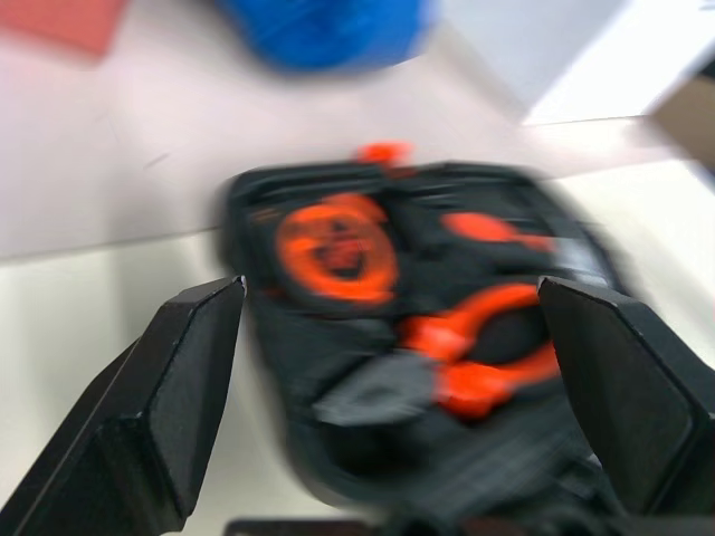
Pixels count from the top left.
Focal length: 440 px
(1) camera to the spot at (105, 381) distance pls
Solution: 0.064m.
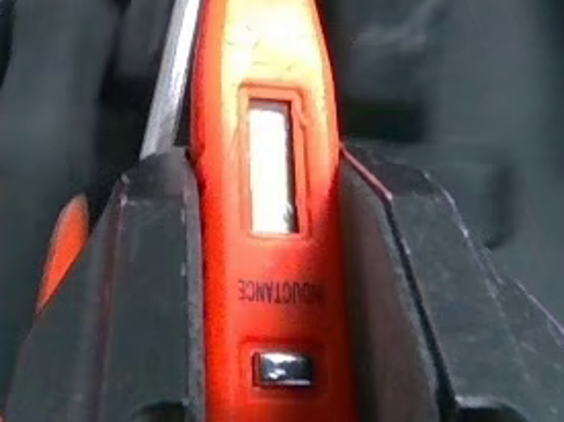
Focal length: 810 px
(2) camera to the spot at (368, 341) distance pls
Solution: 0.077m.
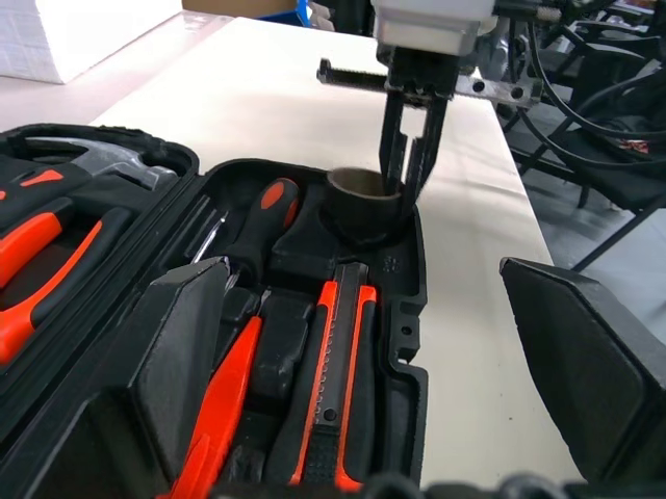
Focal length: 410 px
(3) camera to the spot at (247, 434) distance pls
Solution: 0.161m.
